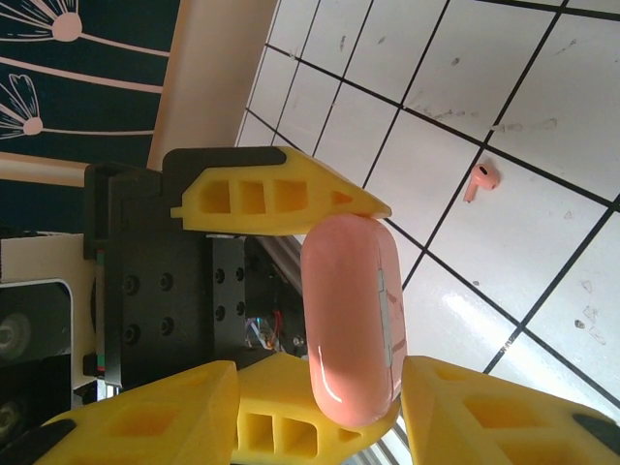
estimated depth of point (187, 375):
0.081 metres.
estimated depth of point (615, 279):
0.233 metres.
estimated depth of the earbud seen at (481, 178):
0.292 metres.
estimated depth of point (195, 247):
0.152 metres.
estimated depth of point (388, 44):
0.383 metres.
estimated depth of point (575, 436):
0.056 metres.
